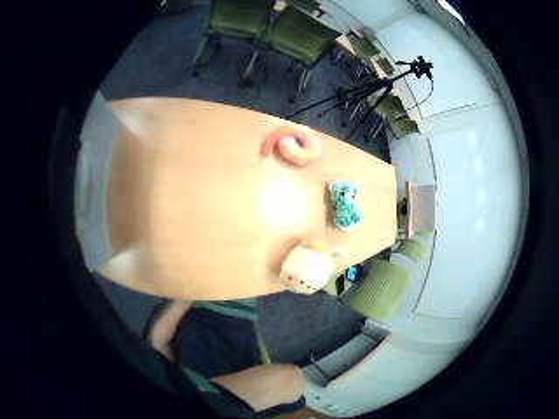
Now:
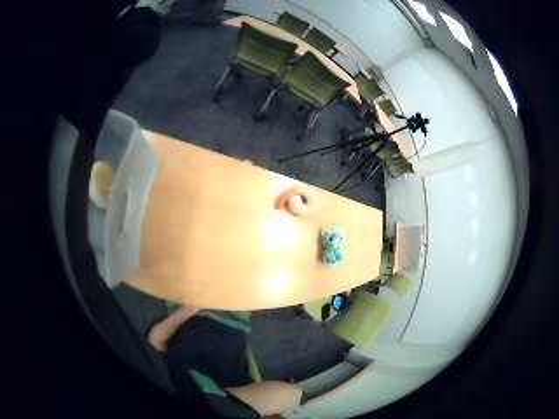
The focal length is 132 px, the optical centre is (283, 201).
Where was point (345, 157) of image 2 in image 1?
[344, 118]
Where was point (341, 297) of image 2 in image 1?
[355, 267]
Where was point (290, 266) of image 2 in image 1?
[293, 232]
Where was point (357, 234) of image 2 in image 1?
[371, 191]
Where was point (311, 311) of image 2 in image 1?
[326, 286]
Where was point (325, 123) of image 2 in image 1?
[319, 83]
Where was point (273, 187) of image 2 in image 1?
[257, 128]
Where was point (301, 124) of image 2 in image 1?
[292, 86]
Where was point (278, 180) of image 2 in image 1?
[263, 120]
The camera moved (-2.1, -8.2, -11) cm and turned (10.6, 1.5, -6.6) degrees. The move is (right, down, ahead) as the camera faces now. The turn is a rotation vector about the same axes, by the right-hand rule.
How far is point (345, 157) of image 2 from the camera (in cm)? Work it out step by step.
Same point in image 1: (344, 118)
Lens distortion: too large to triangulate
Estimated depth ≈ 183.2 cm
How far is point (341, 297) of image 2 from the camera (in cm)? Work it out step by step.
Same point in image 1: (355, 267)
Lens distortion: too large to triangulate
Estimated depth ≈ 84.4 cm
